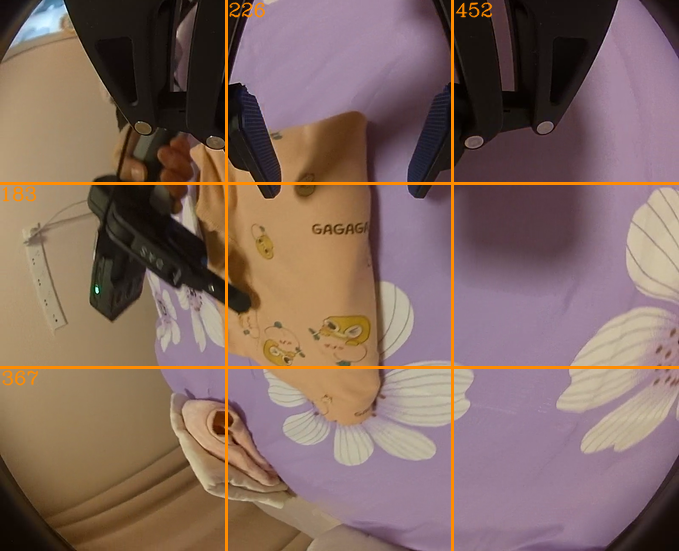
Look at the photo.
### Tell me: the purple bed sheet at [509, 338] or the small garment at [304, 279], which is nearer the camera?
purple bed sheet

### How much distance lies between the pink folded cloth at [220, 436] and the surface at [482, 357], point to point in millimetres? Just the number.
395

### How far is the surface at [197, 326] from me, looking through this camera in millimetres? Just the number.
394

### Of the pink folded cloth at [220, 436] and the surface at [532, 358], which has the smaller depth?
surface at [532, 358]

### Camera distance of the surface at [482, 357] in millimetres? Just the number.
142

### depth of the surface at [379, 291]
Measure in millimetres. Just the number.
176

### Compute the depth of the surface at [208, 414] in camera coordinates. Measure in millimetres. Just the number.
329

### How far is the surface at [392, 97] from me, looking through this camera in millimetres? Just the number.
126

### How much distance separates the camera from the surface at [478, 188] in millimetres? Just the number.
119

